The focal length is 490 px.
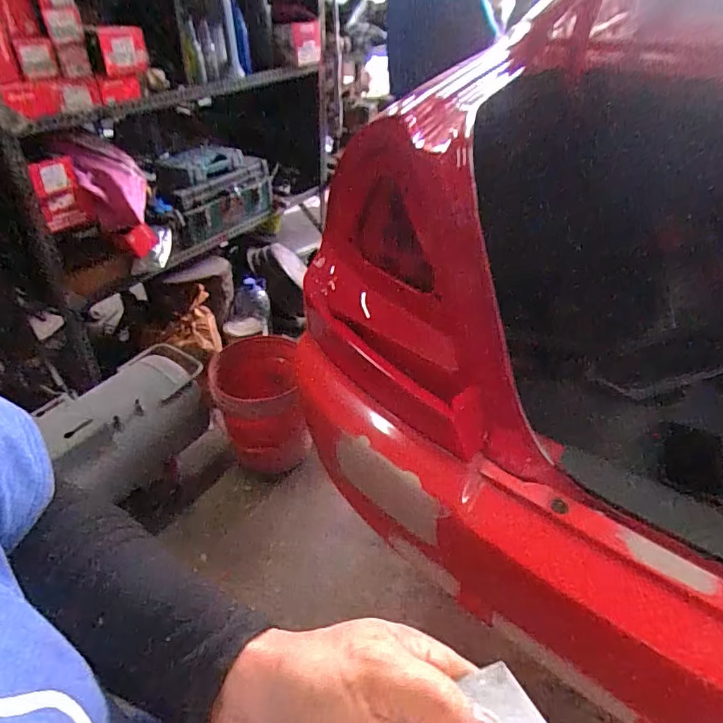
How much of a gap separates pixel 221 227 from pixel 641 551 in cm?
184.3

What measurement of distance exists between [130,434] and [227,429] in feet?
1.00

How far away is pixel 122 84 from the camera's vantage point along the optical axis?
1.33m

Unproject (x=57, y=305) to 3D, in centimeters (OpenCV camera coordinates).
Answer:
(-96.9, -18.0, 155.0)

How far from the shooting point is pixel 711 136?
706mm

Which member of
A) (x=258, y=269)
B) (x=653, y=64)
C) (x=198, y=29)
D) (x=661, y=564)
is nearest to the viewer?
(x=661, y=564)

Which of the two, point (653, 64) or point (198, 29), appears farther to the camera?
point (198, 29)

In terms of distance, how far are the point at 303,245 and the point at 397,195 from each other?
7.220 feet

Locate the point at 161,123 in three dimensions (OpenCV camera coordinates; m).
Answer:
(-0.702, -0.835, 1.708)

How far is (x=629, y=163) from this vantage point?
79.9 cm

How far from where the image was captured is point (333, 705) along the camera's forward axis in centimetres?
20.2

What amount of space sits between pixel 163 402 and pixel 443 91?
111.3cm

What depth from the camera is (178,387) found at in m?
1.46

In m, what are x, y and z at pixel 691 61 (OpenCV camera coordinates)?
(0.445, -0.405, 0.656)

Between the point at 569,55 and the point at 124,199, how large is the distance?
1.28 meters

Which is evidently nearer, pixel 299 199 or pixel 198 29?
pixel 198 29

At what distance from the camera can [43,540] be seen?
0.29 m

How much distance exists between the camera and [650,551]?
0.51m

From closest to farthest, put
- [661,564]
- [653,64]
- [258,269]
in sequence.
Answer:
[661,564]
[653,64]
[258,269]

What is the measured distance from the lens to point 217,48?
1599 mm

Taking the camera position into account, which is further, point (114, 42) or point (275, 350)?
point (275, 350)

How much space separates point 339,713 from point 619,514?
0.44 m

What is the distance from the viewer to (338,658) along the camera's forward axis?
21.5 cm
